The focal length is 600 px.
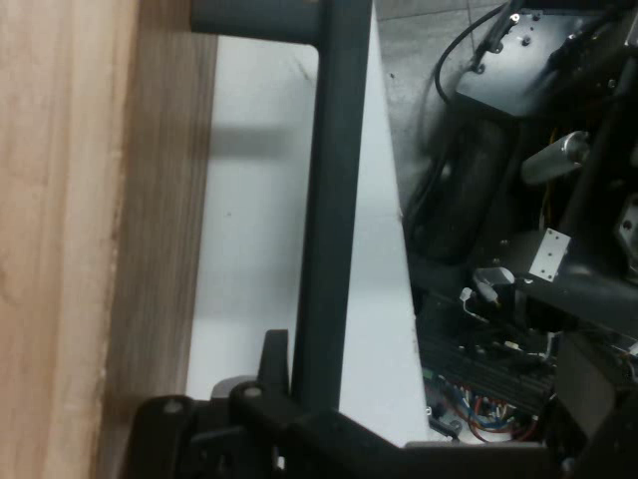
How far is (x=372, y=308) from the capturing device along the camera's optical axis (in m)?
0.258

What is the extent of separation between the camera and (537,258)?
20.58 inches

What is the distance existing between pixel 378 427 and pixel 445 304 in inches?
18.44

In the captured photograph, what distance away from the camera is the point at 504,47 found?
0.711 metres

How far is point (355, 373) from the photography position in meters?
0.257

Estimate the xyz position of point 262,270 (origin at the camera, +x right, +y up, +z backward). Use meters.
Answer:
(-0.024, -0.014, -0.258)

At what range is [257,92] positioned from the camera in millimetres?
261

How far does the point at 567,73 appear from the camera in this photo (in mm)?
689

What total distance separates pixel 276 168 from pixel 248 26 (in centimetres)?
11.0

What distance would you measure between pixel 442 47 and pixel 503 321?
1.358 ft

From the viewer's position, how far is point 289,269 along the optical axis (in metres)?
0.258

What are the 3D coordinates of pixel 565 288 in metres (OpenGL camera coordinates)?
(0.215, -0.044, -0.531)

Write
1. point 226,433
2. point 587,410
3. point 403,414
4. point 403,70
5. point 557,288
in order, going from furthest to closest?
point 403,70
point 557,288
point 403,414
point 587,410
point 226,433

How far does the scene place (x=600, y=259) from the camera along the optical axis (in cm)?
52.4

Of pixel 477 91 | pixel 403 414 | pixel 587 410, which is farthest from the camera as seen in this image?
pixel 477 91

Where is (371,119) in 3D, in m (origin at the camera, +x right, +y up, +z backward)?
(0.022, 0.052, -0.261)

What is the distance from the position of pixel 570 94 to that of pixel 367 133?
19.83 inches

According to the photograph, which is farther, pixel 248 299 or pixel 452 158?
pixel 452 158

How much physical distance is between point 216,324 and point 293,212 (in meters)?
0.058

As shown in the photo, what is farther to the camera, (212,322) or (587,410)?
(212,322)

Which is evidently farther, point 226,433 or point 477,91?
point 477,91

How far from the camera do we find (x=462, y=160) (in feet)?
2.372

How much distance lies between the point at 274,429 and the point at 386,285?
15.1 centimetres
